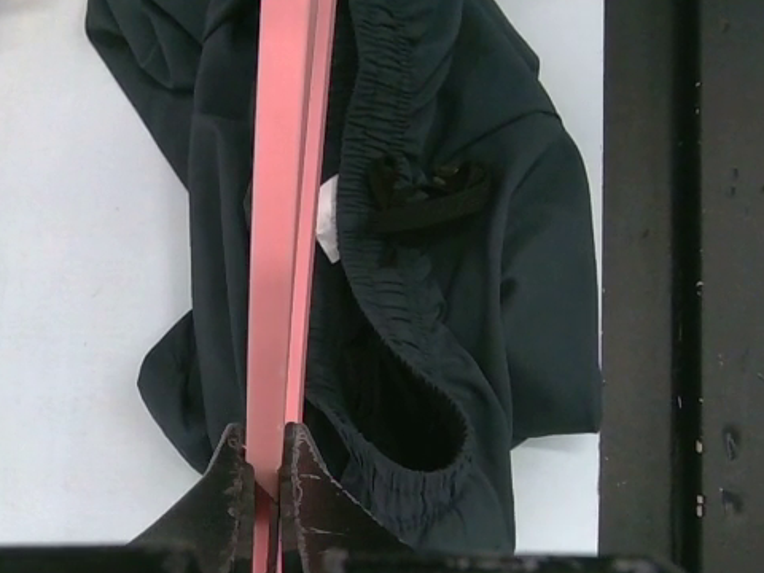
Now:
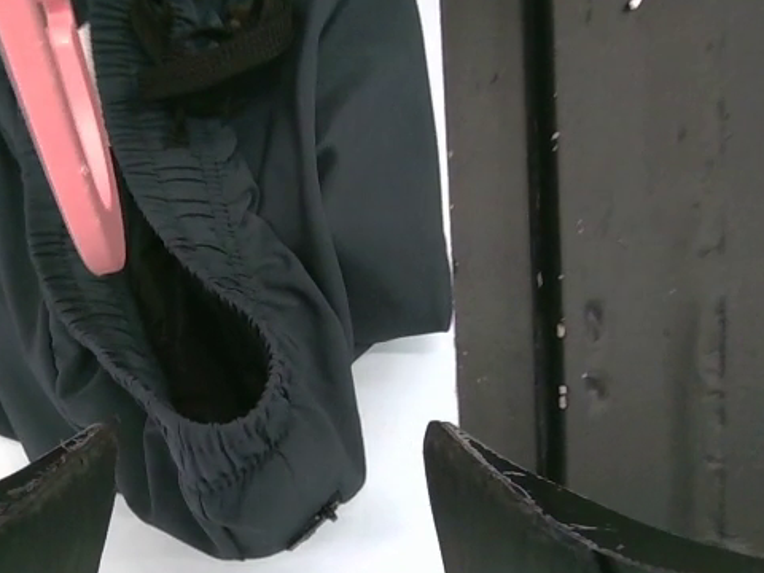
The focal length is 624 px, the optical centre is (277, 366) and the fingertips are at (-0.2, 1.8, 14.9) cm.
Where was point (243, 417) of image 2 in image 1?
[443, 469]
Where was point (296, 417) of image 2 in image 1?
[470, 484]
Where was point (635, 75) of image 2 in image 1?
out of view
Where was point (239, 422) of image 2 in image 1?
[440, 472]
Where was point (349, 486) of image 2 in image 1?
[504, 551]
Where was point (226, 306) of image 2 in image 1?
[429, 387]
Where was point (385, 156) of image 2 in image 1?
[555, 289]
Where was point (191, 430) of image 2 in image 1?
[403, 474]
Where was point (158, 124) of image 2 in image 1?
[376, 249]
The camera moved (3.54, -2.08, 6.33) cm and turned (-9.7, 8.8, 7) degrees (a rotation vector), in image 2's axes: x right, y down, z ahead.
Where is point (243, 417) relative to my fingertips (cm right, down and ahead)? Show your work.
In image 1: (443, 469)
Lens distortion: small
Corrected for the turn = (443, 469) rotated by (9.7, -8.8, -7) degrees = (347, 347)
Shift in x = 347 - 243 = 104 px
Pixels from centre = 347 - 277 = 70 px
Depth = (focal length × move right - pixels from centre × move ahead) / shift = (624 × 3.54 - 70 × 6.33) / 104 = (2208.96 - 443.1) / 104 = 1765.86 / 104 = 17.0 cm
Right of the camera = (x - centre x) × depth / focal length = (243 - 277) × 17.0 / 624 = -0.9 cm
Down from the camera = (y - centre y) × depth / focal length = (417 - 366) × 17.0 / 624 = 1.4 cm
Offset = (right, down, depth) - fingertips = (-0.9, 1.4, 17.0) - (-0.2, 1.8, 14.9) = (-0.7, -0.4, 2.1) cm
Between the fingers? no
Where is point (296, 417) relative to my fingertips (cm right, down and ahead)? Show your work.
In image 1: (470, 484)
Lens distortion: small
Corrected for the turn = (470, 484) rotated by (9.7, -8.8, -7) degrees = (373, 357)
Shift in x = 373 - 296 = 77 px
Pixels from centre = 373 - 277 = 96 px
Depth = (focal length × move right - pixels from centre × move ahead) / shift = (624 × 3.54 - 96 × 6.33) / 77 = (2208.96 - 607.68) / 77 = 1601.28 / 77 = 20.8 cm
Right of the camera = (x - centre x) × depth / focal length = (296 - 277) × 20.8 / 624 = 0.6 cm
Down from the camera = (y - centre y) × depth / focal length = (417 - 366) × 20.8 / 624 = 1.7 cm
Offset = (right, down, depth) - fingertips = (0.6, 1.7, 20.8) - (-0.2, 1.8, 14.9) = (0.8, -0.1, 5.9) cm
Between the fingers? no
